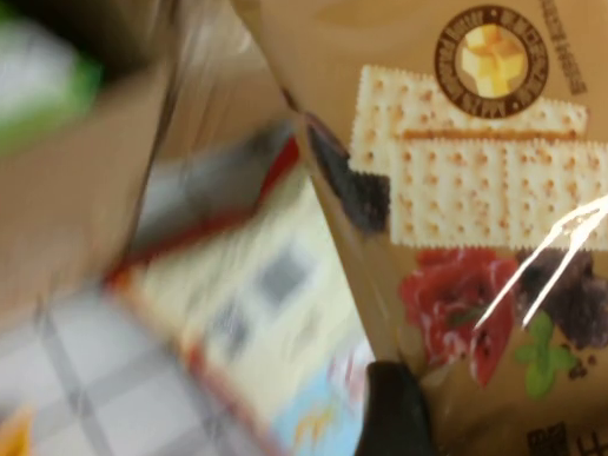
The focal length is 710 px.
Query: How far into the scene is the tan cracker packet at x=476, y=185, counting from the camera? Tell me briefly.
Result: Measured from the camera, the tan cracker packet at x=476, y=185 is 0.113m away.
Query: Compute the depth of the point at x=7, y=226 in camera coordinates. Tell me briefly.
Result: The z-distance from the camera to the point at x=7, y=226 is 0.248m.
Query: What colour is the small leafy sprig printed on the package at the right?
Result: Green
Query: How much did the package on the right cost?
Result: The photo doesn't show its price
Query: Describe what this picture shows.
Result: A shiny golden-brown packet with pictures of crackers is close up on the right, with a blurry red-edged packet, a brown box and a pale surface with a grid of lines behind it.
